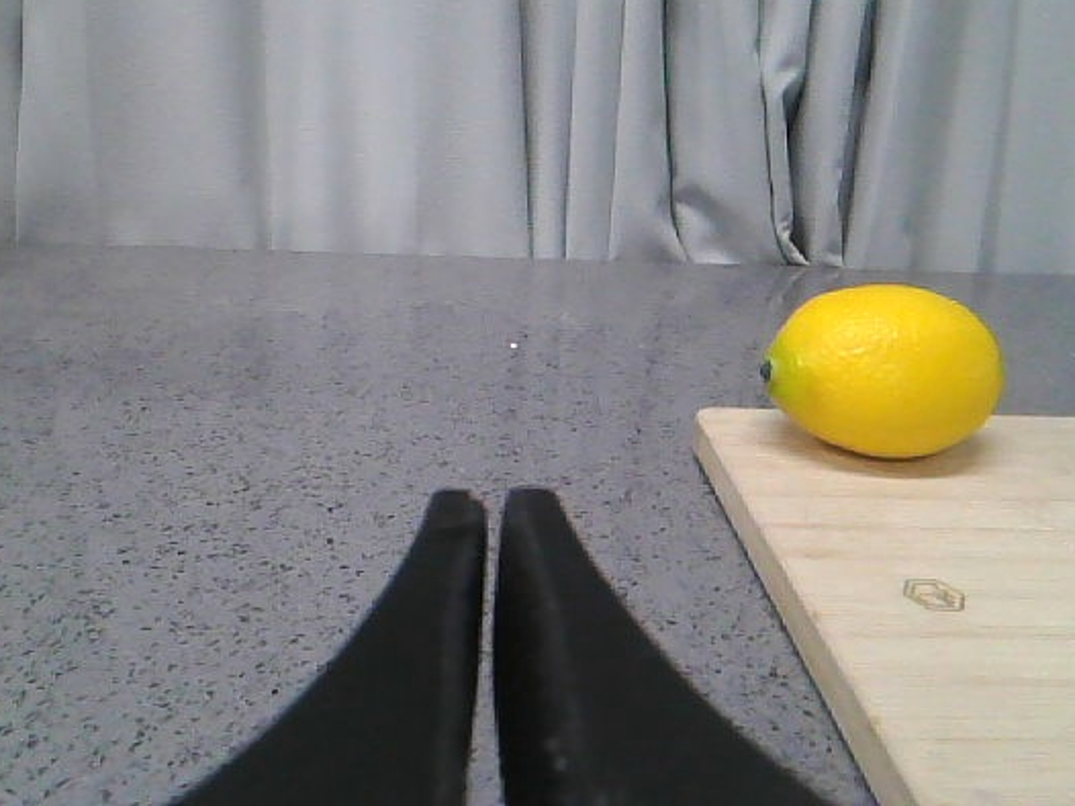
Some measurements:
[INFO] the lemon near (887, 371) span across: 3 inches
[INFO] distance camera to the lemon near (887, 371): 14 inches
